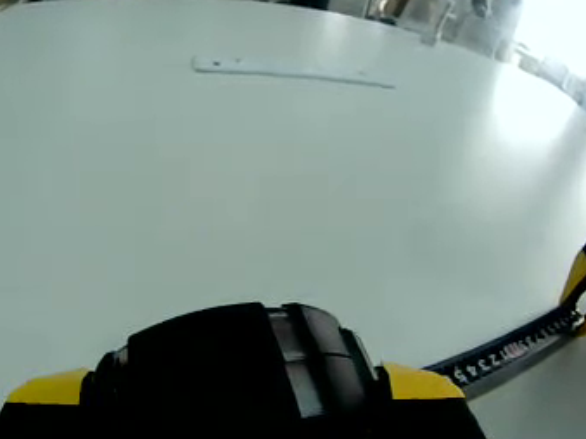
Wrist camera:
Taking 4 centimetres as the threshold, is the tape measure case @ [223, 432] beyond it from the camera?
Yes.
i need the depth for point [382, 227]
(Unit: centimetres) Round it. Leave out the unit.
26
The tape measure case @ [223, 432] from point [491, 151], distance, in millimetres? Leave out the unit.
478
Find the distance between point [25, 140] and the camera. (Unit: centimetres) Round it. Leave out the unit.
24
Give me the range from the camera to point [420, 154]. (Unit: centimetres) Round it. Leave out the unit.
36
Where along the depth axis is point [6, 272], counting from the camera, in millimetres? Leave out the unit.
154
